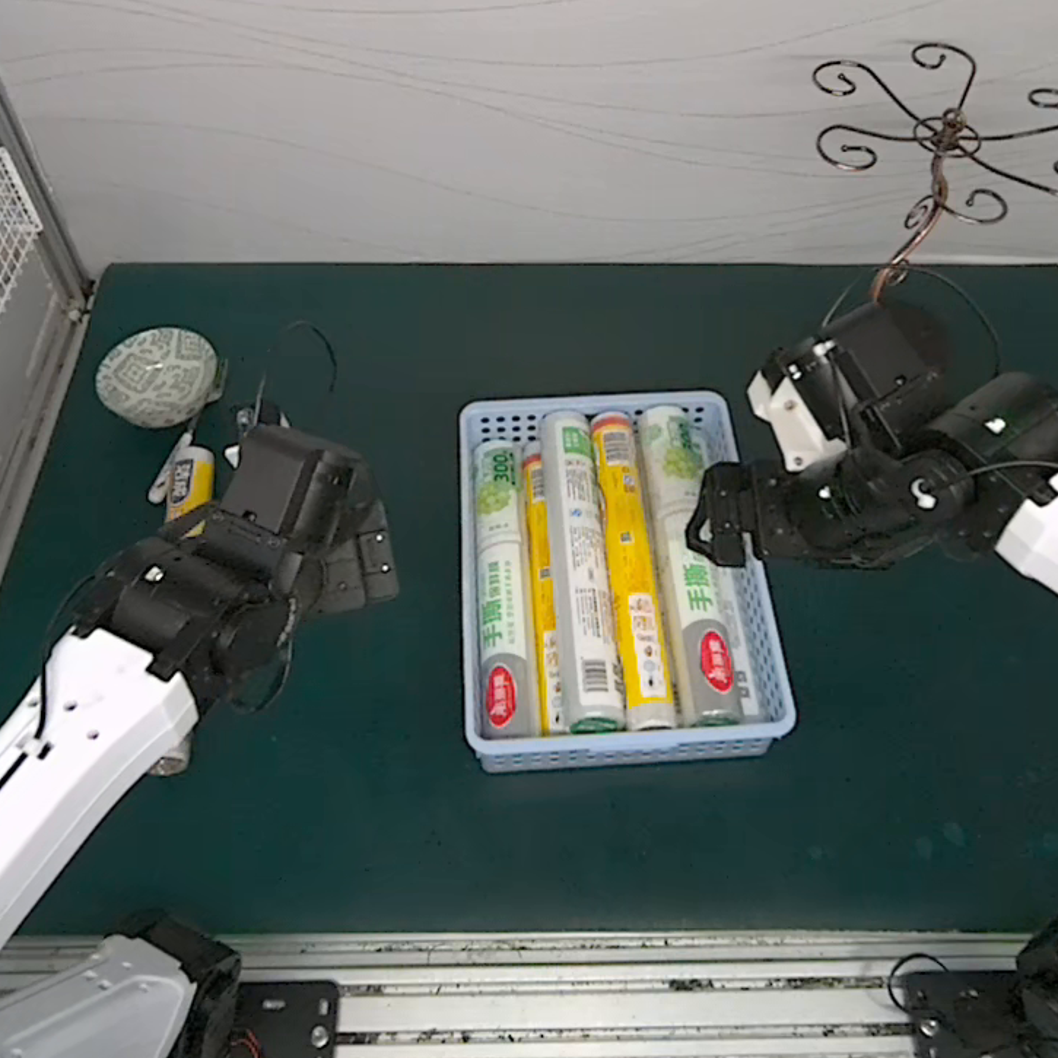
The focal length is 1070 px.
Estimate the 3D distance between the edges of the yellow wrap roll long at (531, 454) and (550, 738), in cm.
26.4
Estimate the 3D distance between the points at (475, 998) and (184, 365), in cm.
66.1
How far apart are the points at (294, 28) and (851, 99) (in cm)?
52.5
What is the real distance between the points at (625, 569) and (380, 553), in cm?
25.8
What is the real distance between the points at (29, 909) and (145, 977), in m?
0.19
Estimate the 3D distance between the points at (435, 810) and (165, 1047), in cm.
27.1
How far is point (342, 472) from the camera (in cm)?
60.5
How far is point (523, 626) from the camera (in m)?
0.91
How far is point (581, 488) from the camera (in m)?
0.96
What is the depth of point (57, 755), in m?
0.47
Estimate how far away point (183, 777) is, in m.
0.86
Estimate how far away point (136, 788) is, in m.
0.50
